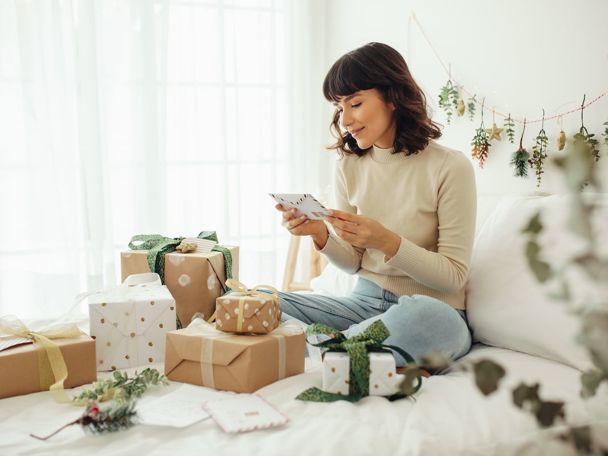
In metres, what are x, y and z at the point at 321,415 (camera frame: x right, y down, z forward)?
(0.03, 0.34, 0.93)

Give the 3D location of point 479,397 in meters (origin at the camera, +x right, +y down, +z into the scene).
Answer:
(0.33, 0.32, 0.97)

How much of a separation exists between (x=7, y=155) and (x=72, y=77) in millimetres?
470

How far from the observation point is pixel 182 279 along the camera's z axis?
4.72 ft

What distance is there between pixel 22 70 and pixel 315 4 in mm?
1533

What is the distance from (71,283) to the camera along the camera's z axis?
248 centimetres

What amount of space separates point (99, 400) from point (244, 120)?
2046 mm

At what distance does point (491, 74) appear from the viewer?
1797 millimetres

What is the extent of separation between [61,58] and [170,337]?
5.95 feet

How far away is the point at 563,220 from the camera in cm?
124

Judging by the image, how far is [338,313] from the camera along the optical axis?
1.45m

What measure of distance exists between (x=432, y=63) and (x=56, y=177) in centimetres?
176

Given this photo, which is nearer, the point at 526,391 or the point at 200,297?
the point at 526,391

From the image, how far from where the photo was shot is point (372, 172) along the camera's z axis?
1606 mm

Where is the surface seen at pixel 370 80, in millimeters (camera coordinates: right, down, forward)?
(186, -413, 1447)

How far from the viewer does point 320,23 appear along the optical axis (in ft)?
9.48

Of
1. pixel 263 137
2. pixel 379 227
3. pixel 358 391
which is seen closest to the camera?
pixel 358 391

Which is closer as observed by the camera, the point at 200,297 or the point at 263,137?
the point at 200,297

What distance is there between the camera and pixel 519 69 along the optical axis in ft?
5.53

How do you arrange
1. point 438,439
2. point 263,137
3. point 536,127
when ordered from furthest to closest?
point 263,137 > point 536,127 > point 438,439

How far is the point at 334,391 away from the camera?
102cm

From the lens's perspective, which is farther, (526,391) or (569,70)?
(569,70)

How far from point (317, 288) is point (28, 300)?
1.44 metres
